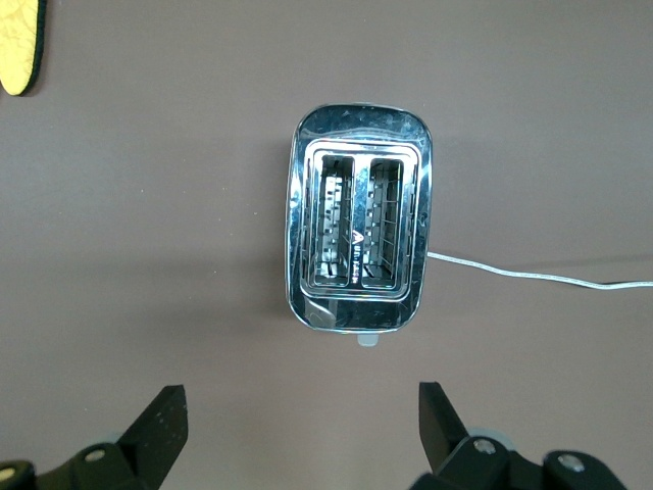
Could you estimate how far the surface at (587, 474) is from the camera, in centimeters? 9.1
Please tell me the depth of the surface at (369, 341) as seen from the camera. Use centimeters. 48.7
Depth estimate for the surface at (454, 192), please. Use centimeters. 60.1
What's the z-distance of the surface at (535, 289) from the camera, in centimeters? 61.9
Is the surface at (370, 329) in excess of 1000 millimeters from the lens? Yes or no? no
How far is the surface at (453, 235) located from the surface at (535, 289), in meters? 0.159
